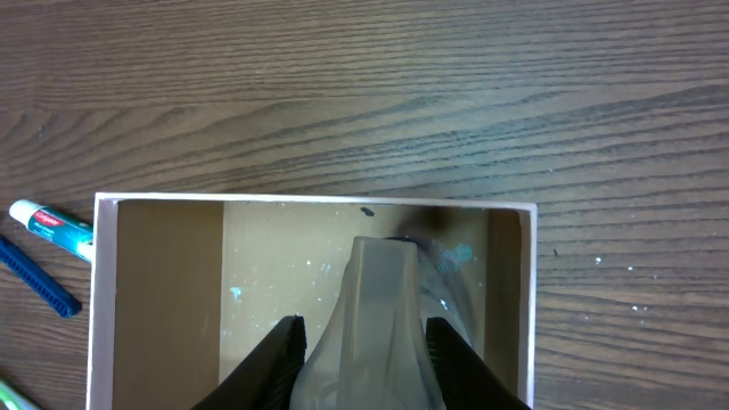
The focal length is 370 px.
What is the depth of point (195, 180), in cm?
27.0
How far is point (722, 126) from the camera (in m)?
0.207
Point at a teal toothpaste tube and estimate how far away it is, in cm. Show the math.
Pixel: (59, 228)
Opposite edges: (48, 239), (61, 213)
Size in pixels = sqrt((61 - 48)**2 + (239 - 213)**2) = 29 px
Physical size ~ 2.1 cm
Distance from the camera = focal length * physical size / size in pixels = 370 * 2.1 / 29 = 26.8 cm
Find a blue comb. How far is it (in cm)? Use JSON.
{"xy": [18, 262], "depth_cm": 28.9}
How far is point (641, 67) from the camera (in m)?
0.215
